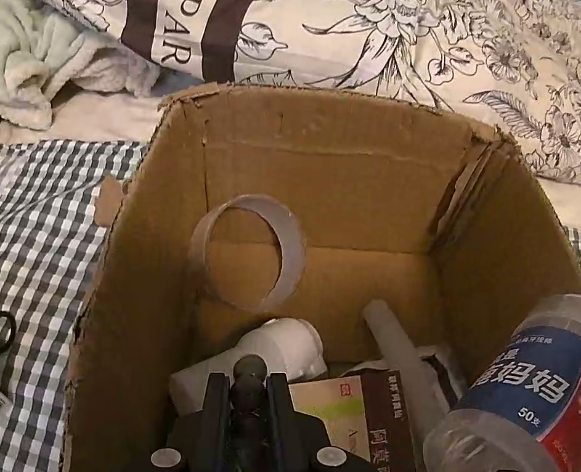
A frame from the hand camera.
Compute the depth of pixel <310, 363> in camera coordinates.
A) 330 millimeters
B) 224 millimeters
B
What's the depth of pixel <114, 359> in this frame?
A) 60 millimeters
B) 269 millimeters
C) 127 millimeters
C
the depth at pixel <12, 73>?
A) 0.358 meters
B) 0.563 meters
A
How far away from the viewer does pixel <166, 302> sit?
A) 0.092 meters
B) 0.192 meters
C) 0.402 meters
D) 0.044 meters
B
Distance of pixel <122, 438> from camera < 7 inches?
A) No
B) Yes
B
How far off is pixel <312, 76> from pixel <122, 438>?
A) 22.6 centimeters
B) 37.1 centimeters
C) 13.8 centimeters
B
